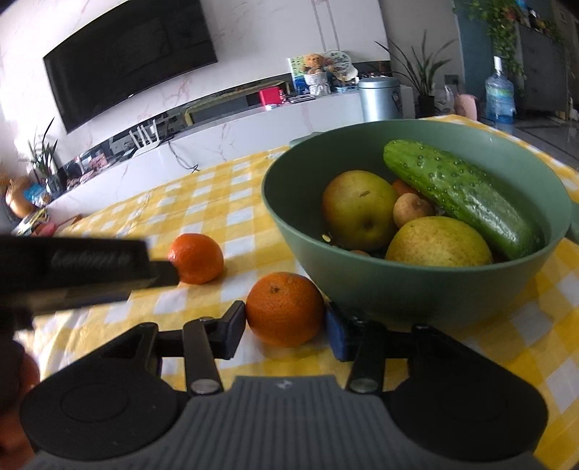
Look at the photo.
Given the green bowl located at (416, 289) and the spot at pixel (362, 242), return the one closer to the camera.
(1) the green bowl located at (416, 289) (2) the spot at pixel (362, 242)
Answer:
1
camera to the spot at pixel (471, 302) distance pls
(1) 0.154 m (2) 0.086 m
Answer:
2
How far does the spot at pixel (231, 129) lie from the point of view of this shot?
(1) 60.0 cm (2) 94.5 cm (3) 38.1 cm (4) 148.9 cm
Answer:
4
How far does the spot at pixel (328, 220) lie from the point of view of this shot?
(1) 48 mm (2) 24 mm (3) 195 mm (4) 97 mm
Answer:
3
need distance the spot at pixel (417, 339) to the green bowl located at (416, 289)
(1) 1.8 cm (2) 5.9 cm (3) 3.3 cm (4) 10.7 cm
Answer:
1
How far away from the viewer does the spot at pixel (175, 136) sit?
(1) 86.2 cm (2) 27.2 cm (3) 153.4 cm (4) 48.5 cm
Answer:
3
